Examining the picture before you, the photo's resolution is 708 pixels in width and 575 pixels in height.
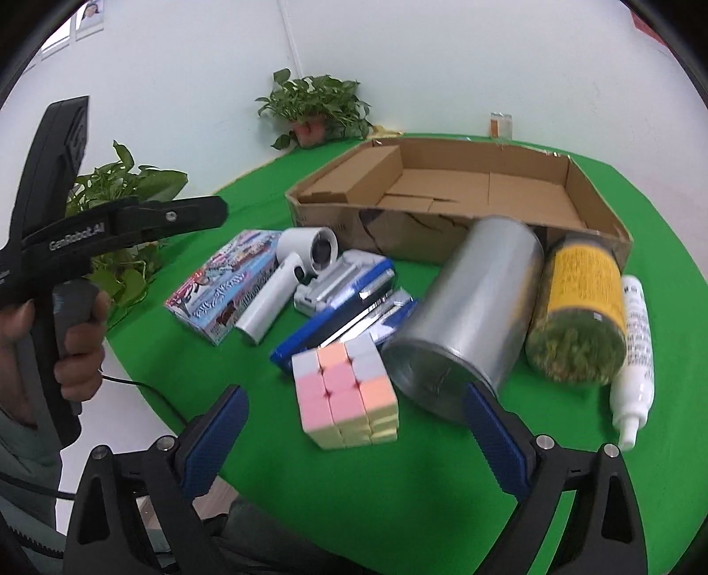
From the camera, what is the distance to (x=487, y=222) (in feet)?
0.782

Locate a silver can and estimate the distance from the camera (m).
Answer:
(468, 319), 0.170 m

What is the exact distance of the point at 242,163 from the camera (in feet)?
3.360

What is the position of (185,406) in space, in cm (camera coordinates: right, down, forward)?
(-18.6, 11.4, 24.1)

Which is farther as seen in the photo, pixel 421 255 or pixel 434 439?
pixel 421 255

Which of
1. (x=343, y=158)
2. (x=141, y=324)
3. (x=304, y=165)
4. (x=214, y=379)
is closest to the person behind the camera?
(x=214, y=379)

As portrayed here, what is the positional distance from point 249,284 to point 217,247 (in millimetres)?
283

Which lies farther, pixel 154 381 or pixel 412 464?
pixel 154 381

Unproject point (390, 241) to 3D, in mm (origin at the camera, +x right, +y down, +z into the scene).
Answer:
(46, -80, 352)

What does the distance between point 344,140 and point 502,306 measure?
1.255 m

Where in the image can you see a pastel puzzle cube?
(345,393)

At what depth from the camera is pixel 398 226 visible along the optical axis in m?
0.330

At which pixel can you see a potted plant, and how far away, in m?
[313, 111], 1.014 m

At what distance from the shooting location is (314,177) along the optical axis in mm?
450

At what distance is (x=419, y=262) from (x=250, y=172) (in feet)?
3.447

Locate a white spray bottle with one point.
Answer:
(632, 353)

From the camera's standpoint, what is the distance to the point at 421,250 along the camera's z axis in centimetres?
34.0

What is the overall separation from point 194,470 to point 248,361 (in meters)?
0.231

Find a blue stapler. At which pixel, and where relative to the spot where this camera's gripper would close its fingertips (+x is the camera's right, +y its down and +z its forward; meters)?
(336,323), offset (-0.019, -0.017, 0.127)

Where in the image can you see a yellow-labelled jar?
(580,305)

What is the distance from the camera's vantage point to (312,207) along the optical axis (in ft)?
1.205

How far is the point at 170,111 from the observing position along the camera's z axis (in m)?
0.629

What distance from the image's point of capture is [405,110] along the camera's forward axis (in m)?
1.002
